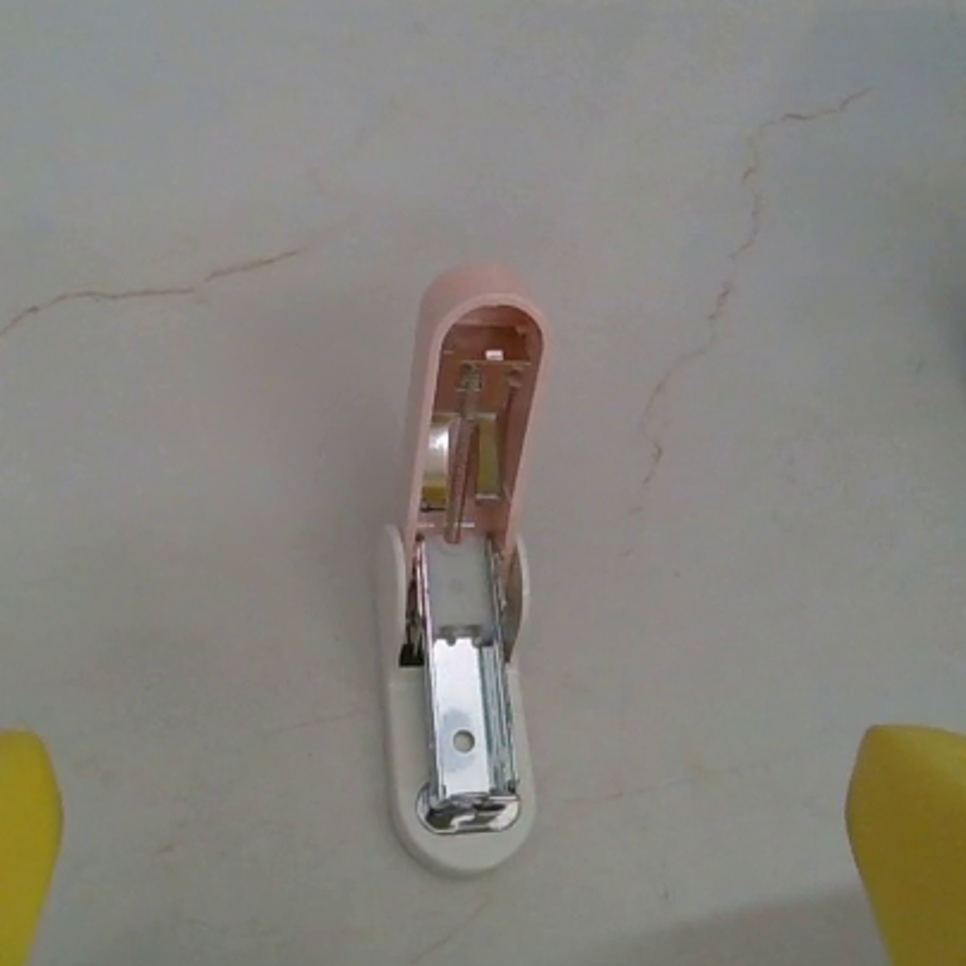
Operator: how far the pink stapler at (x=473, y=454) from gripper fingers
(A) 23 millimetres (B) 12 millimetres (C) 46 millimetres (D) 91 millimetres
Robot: (D)
